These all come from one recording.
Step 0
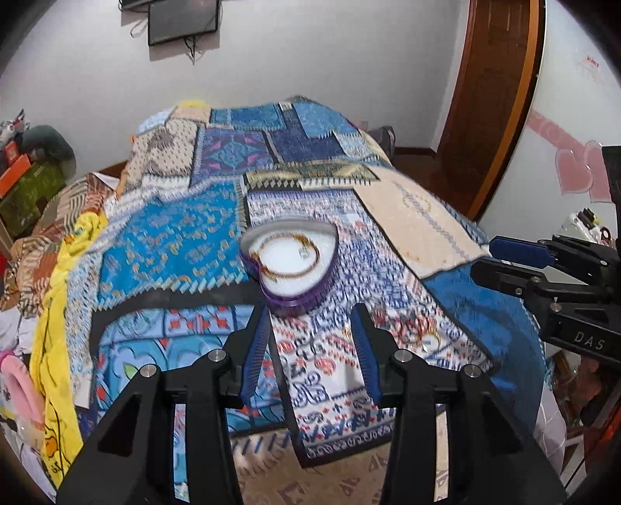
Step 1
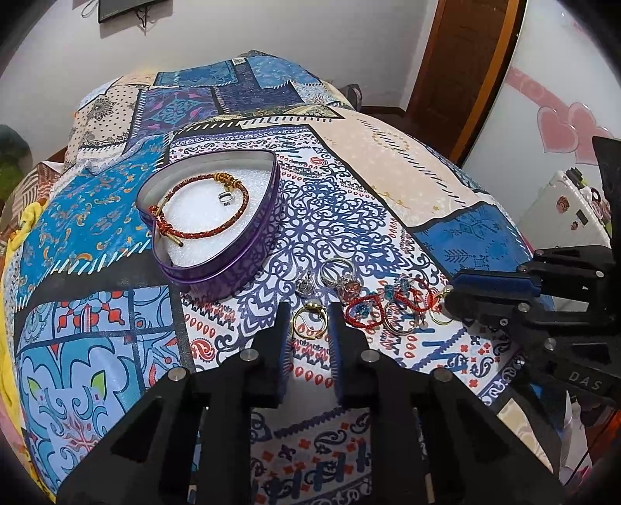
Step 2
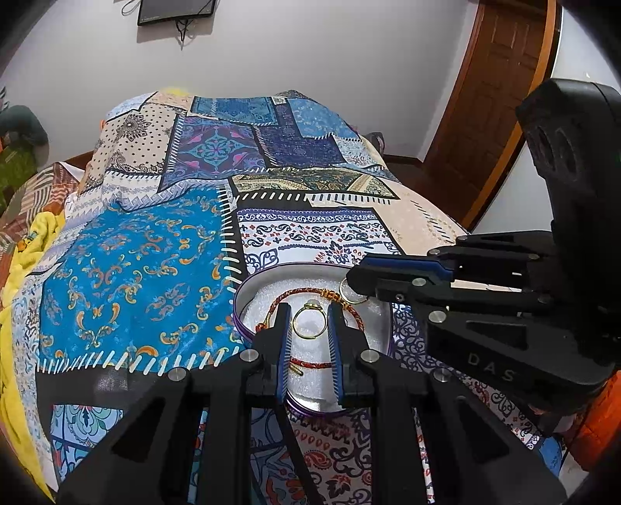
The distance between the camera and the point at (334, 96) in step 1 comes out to 58 cm.
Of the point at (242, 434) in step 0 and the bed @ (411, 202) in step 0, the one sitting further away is the bed @ (411, 202) in step 0.
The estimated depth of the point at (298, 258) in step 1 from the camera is 14 cm.
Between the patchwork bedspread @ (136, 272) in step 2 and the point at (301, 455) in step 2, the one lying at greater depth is the patchwork bedspread @ (136, 272) in step 2.
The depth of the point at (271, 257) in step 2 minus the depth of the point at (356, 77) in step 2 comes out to -106 cm.
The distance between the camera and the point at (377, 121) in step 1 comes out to 34 cm.
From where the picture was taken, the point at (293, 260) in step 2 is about 20 cm away.
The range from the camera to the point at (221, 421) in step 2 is 5 cm.
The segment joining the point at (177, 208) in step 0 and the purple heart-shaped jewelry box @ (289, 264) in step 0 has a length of 24 cm.
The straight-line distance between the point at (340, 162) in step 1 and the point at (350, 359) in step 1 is 20 cm.
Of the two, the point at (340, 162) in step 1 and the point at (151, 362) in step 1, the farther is the point at (340, 162) in step 1.
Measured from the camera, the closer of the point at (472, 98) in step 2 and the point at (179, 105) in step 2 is the point at (179, 105) in step 2.
